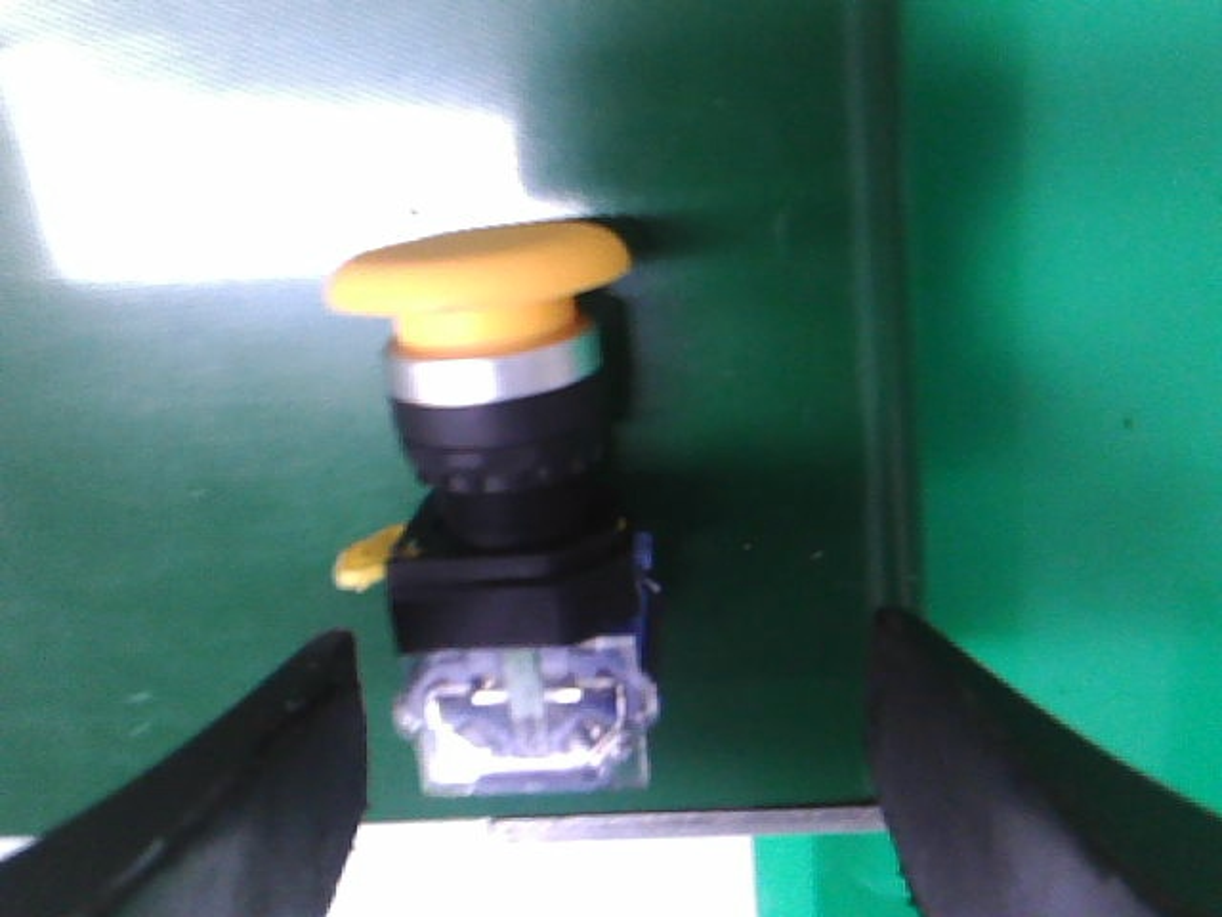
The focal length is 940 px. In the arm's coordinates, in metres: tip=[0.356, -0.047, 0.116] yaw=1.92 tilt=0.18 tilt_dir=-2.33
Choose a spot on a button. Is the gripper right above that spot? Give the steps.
Button: at (506, 497)
Where the gripper would land: (638, 633)
Gap right in the picture ≈ -0.016 m
Gap up in the picture ≈ 0.022 m
Picture right, in the arm's axes = (cos(yaw), sin(yaw)) = (cos(1.92), sin(1.92)) = (-0.342, 0.940)
Picture up, in the arm's axes = (-sin(yaw), cos(yaw)) = (-0.940, -0.342)
Move = gap right · picture right + gap up · picture up = -0.016 · (-0.342, 0.940) + 0.022 · (-0.940, -0.342) = (-0.015, -0.023) m
Goal = tip + move = (0.356, -0.047) + (-0.015, -0.023) = (0.341, -0.070) m
Distance to move = √((-0.015)² + (-0.023)²) = 0.027 m
Lined up (within 0.02 m)? 0.027 ≥ 0.02, so no
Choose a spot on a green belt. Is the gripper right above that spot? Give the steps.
Green belt: at (1033, 287)
Where the gripper would land: (638, 633)
Gap right in the picture ≈ 0.081 m
Gap up in the picture ≈ 0.044 m
Picture right, in the arm's axes = (cos(yaw), sin(yaw)) = (cos(1.92), sin(1.92)) = (-0.342, 0.940)
Picture up, in the arm's axes = (-sin(yaw), cos(yaw)) = (-0.940, -0.342)
Move = gap right · picture right + gap up · picture up = 0.081 · (-0.342, 0.940) + 0.044 · (-0.940, -0.342) = (-0.069, 0.061) m
Goal = tip + move = (0.356, -0.047) + (-0.069, 0.061) = (0.287, 0.014) m
Distance to move = √((-0.069)² + 0.061²) = 0.092 m
Lined up (within 0.02 m)? 0.092 ≥ 0.02, so no
